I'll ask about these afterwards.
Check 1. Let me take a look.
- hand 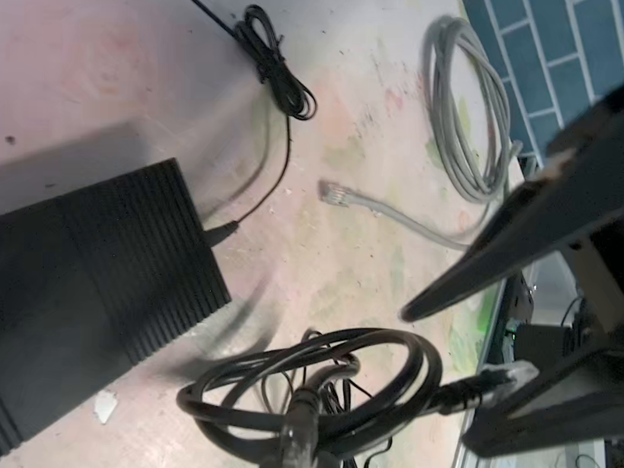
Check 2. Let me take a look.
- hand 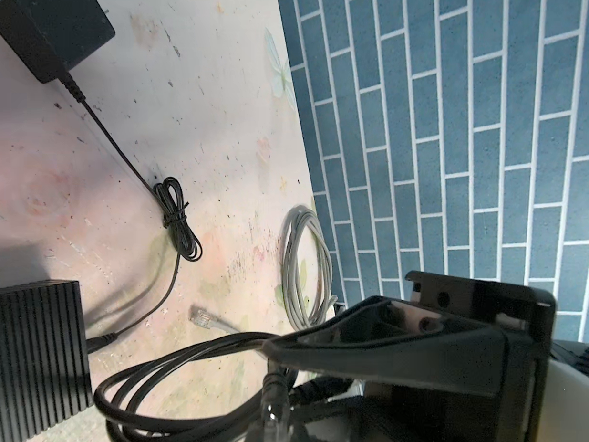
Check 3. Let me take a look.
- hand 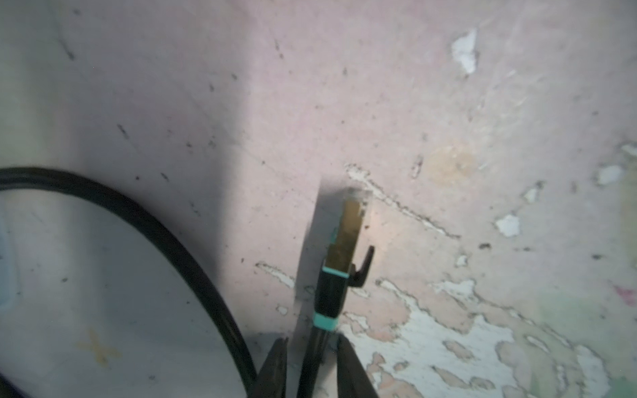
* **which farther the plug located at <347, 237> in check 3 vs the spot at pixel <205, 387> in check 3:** The spot at pixel <205, 387> in check 3
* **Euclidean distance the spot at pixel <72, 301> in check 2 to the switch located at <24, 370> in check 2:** 3.5 cm
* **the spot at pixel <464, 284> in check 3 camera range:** 7.9 cm
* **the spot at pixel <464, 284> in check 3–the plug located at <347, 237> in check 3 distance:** 4.7 cm
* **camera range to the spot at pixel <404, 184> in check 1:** 35.6 cm
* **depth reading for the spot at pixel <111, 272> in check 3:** 8.8 cm
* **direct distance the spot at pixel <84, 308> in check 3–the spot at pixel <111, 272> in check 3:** 3.0 cm
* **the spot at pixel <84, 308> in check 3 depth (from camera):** 9.6 cm
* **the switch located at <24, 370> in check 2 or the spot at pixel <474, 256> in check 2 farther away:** The spot at pixel <474, 256> in check 2
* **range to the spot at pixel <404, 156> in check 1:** 36.0 cm
